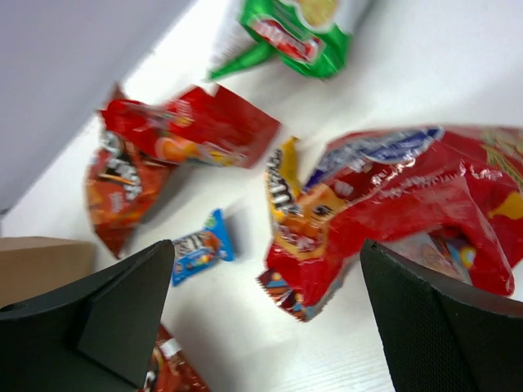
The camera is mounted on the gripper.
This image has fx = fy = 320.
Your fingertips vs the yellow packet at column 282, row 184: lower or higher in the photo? Lower.
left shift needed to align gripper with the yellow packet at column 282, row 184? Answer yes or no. No.
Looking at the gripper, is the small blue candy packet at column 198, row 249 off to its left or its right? Left.
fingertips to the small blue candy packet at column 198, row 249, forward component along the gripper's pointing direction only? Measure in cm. Around 14 cm.
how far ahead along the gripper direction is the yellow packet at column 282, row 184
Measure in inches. Around 6 in.
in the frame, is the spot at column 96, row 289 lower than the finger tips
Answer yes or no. Yes.
